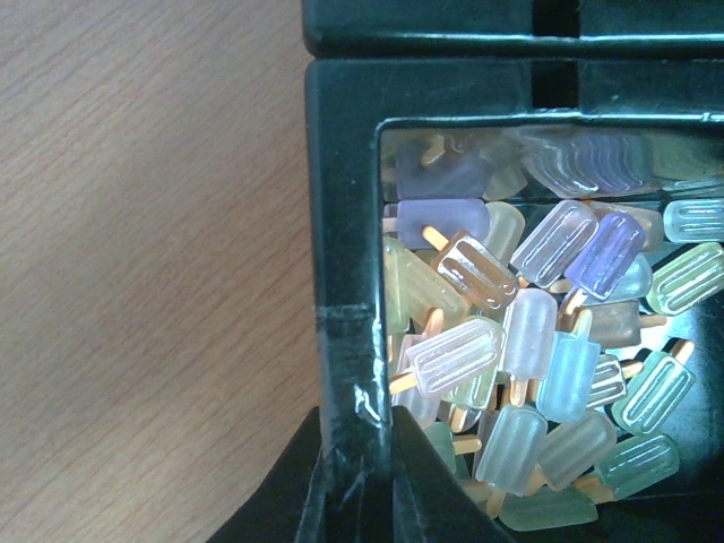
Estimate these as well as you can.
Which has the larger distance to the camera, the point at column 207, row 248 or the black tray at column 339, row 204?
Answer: point at column 207, row 248
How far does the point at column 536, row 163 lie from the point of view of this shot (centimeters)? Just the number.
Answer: 8.5
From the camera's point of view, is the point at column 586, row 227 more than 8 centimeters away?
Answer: Yes
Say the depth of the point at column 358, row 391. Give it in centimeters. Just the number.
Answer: 6.0
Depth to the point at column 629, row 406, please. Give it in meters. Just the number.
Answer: 0.141
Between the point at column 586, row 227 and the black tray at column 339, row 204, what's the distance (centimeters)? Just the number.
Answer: 10.5
